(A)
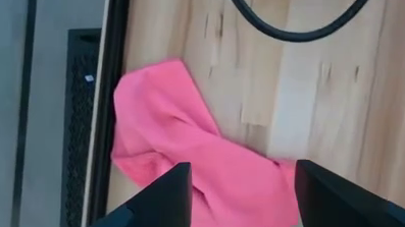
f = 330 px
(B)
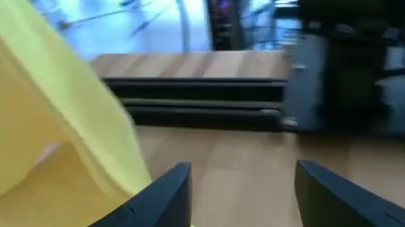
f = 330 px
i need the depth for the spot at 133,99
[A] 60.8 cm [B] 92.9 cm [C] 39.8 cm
[C]
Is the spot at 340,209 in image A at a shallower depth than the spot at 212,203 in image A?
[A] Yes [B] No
[A]
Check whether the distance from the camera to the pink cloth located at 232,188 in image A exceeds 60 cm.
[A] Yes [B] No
[B]
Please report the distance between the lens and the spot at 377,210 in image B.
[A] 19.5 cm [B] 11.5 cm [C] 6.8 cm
[C]
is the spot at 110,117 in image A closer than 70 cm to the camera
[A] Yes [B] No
[A]
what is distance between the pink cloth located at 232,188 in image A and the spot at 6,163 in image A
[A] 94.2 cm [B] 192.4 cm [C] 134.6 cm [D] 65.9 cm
[B]
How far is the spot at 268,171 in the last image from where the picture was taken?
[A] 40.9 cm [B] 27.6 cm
[B]
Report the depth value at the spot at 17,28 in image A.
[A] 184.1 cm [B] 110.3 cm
[A]
